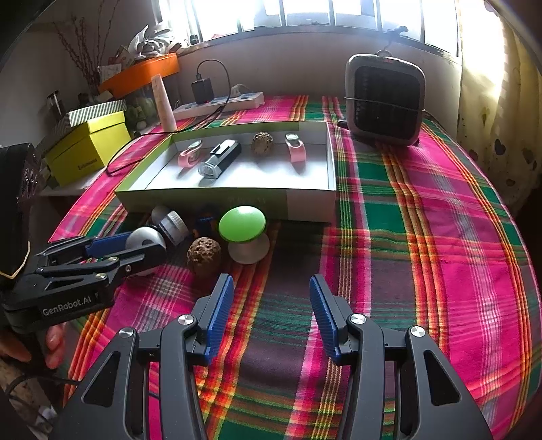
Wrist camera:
How far into the scene is pixel x=168, y=83, counting from the camera? Answer in a sentence. Answer: In camera coordinates, pixel x=168, y=83 has a depth of 51.4 cm.
Does pixel x=163, y=94 sit beyond the 24 cm mark from the camera? (Y/N) Answer: Y
Find the distance between pixel x=163, y=94 and pixel x=364, y=132. Answer in a sentence. Answer: The 3D distance between pixel x=163, y=94 and pixel x=364, y=132 comes to 40.2 cm.
Who is nearer to the camera, pixel x=224, y=387 or pixel x=345, y=197? Answer in a sentence. Answer: Between pixel x=224, y=387 and pixel x=345, y=197, the one that comes first in depth is pixel x=224, y=387.
Out of pixel x=160, y=113 and pixel x=274, y=215, which one is the farther away? Answer in a sentence. Answer: Ranking pixel x=160, y=113 and pixel x=274, y=215 by depth, the farther comes out as pixel x=160, y=113.
Quick one: depth of pixel x=364, y=132? Answer in a sentence. Answer: The camera is separated from pixel x=364, y=132 by 25.7 cm.
I need the actual distance from pixel x=345, y=197 to pixel x=168, y=83, not the on-screen one. Answer in a sentence. Answer: The Euclidean distance from pixel x=345, y=197 to pixel x=168, y=83 measures 68.9 cm.
